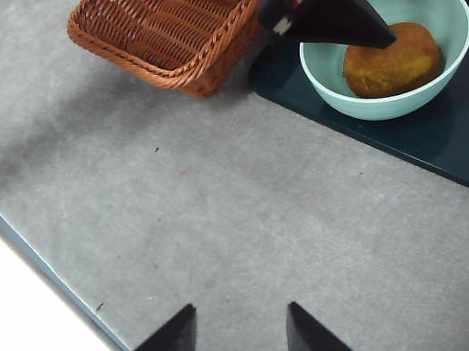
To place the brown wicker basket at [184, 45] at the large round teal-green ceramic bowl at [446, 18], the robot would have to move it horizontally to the right in the image.
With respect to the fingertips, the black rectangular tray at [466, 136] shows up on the right side of the frame.
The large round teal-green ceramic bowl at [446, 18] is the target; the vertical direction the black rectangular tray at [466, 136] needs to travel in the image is up.
